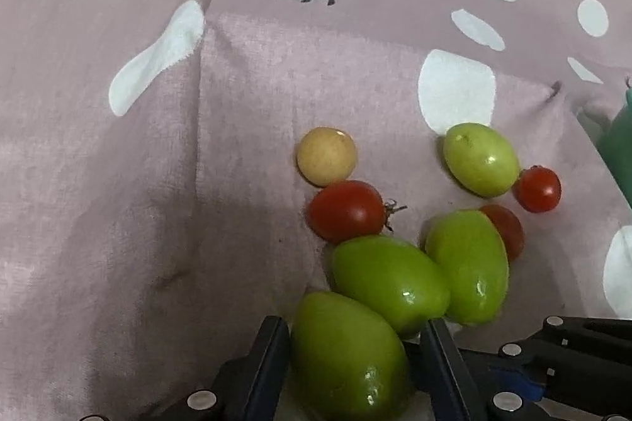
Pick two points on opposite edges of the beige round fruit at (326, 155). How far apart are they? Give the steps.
Actual size: about 2.8 cm
Endpoints: (304, 179), (348, 134)
Size in the image = sqrt((348 - 304)^2 + (179 - 134)^2) = 63 px
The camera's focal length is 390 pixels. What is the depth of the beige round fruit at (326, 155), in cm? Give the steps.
Distance from the camera = focal length * actual size / size in the image = 390 * 2.8 / 63 = 17.3 cm
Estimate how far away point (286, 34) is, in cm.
18.7
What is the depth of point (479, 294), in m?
0.144
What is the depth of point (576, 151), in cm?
25.0
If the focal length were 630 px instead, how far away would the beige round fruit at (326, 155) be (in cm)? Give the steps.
Distance from the camera = focal length * actual size / size in the image = 630 * 2.8 / 63 = 28.0 cm
